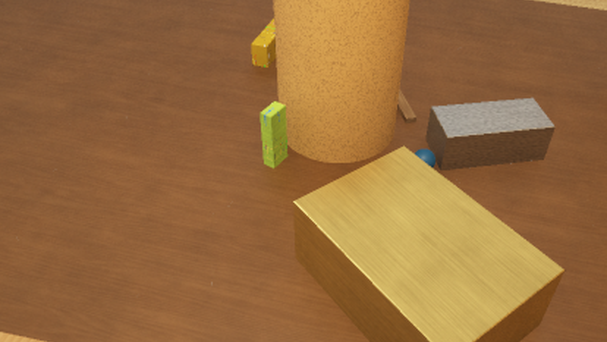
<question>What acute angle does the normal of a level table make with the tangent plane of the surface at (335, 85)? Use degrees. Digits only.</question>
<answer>0</answer>
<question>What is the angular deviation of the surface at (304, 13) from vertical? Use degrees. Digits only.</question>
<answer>0</answer>
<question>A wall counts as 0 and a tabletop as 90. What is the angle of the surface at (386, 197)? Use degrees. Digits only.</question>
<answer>90</answer>
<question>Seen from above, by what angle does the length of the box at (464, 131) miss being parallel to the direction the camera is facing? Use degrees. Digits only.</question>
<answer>83</answer>
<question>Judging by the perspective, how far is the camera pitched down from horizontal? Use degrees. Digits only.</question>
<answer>42</answer>
